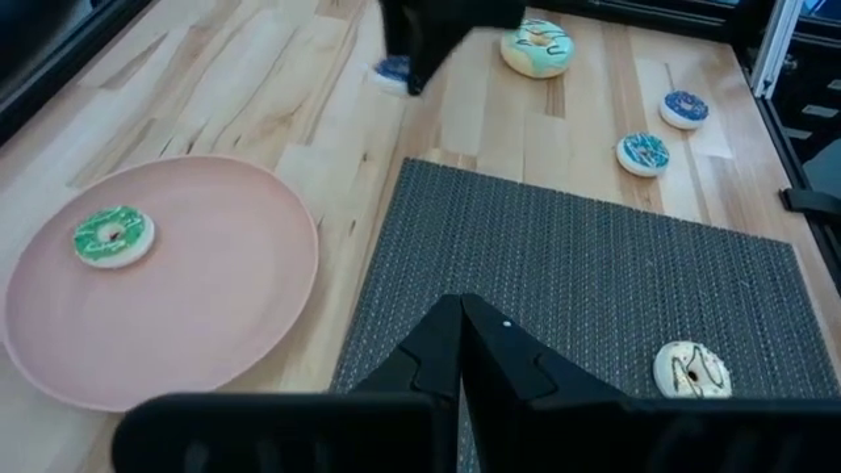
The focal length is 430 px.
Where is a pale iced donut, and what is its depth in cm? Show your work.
Location: (690, 372)
Edges: (653, 369), (727, 369)
Size in the image = 727 - 653 = 74 px
Physical size ≈ 5.0 cm
Depth = focal length × physical size / size in the image = 430 × 5.0 / 74 = 29.1 cm
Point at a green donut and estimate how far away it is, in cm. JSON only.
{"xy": [109, 231], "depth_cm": 29.8}
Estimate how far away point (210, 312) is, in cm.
29.0
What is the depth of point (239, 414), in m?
0.04
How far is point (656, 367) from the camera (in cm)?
29.4
